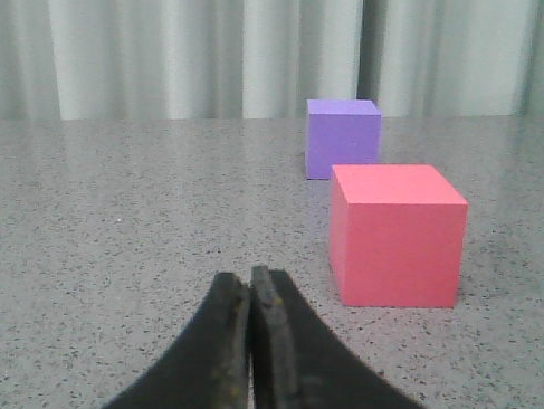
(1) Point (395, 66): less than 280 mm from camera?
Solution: no
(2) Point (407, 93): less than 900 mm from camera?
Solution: yes
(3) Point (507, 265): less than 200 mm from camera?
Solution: no
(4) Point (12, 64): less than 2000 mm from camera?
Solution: yes
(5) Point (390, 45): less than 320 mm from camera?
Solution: no
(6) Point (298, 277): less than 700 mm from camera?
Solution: yes
